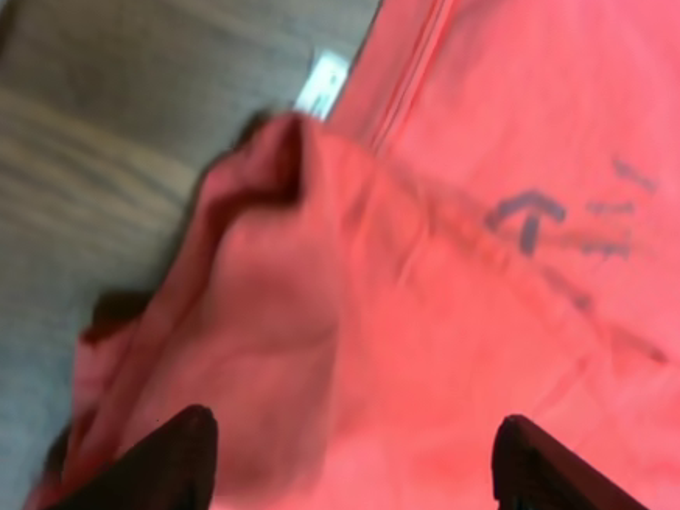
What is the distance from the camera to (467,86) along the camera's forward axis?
173 millimetres

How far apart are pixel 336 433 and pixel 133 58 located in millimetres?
138

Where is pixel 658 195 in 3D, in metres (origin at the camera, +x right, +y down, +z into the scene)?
(0.133, -0.025, 0.204)

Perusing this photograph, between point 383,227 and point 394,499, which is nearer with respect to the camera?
point 383,227

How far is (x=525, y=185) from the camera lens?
18.7cm

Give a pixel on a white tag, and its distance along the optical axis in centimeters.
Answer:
[324, 81], 16.1 centimeters

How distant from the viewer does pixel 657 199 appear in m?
0.20

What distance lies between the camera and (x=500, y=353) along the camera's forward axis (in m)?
0.20

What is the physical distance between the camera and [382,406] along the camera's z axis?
0.19 m

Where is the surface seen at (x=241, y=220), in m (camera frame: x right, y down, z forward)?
(-0.031, -0.011, 0.160)

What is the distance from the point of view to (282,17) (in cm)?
15.4

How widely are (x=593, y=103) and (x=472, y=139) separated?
5.3 centimetres

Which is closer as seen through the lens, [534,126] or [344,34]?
[344,34]

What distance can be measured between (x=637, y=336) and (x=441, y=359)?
0.10 m

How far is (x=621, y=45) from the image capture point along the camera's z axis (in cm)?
18.5

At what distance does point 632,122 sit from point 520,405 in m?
0.12

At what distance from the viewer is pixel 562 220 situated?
0.20m

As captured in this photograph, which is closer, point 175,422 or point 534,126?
point 175,422
